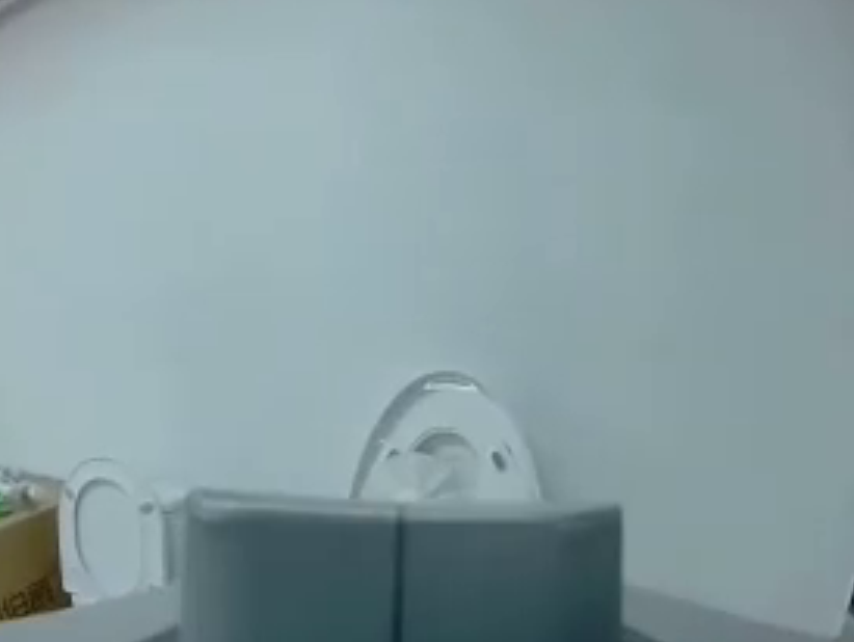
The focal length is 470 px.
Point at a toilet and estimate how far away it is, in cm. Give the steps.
Position in the image: (444, 437)
Endpoints: (372, 436), (522, 436)
Size in the image = 522 - 372 = 150 px
Actual size ≈ 32.3 cm
Depth = focal length × actual size / size in the image = 470 × 32.3 / 150 = 101.2 cm
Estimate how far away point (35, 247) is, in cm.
131.7
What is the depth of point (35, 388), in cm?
131.8
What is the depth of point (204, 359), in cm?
120.5
